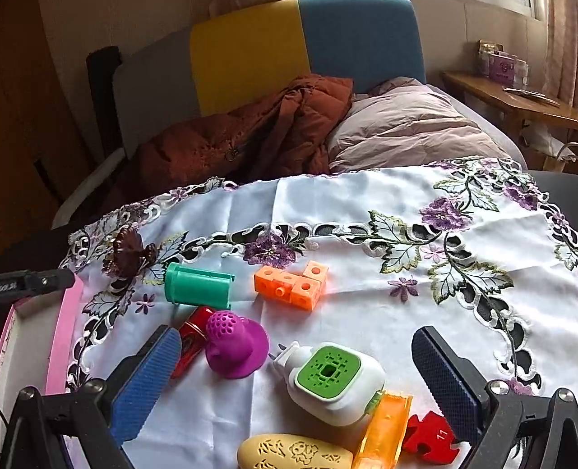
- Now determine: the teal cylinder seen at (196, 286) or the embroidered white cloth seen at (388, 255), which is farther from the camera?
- As for the teal cylinder seen at (196, 286) and the embroidered white cloth seen at (388, 255), the farther away is the embroidered white cloth.
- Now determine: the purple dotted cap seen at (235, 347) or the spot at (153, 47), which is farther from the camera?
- As for the purple dotted cap seen at (235, 347) and the spot at (153, 47), the farther away is the spot at (153, 47).
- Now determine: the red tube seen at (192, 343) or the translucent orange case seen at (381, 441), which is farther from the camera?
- As for the red tube seen at (192, 343) and the translucent orange case seen at (381, 441), the farther away is the red tube.
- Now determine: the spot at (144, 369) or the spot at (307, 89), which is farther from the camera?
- As for the spot at (144, 369) and the spot at (307, 89), the farther away is the spot at (307, 89).
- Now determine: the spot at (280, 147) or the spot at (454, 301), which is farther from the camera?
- As for the spot at (280, 147) and the spot at (454, 301), the farther away is the spot at (280, 147).
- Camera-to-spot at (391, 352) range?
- From the lens, the spot at (391, 352) is about 19.4 centimeters away.
